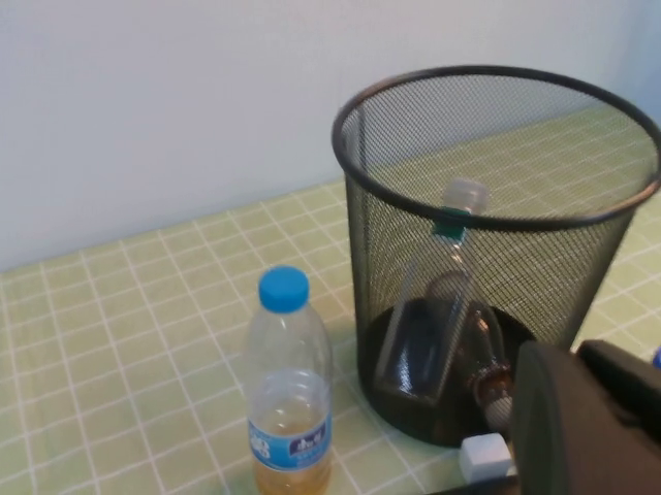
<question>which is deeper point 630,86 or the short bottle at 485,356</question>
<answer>point 630,86</answer>
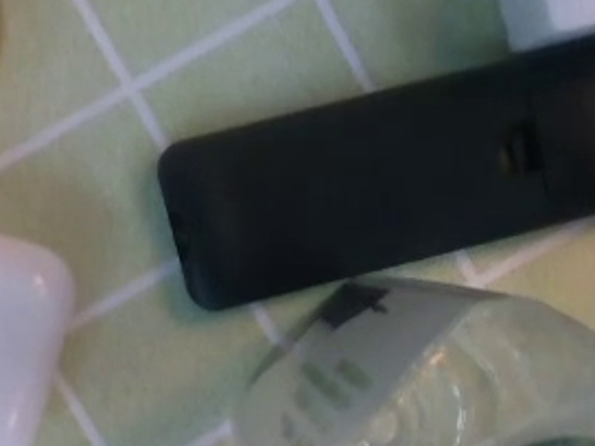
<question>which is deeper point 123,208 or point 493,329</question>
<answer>point 123,208</answer>
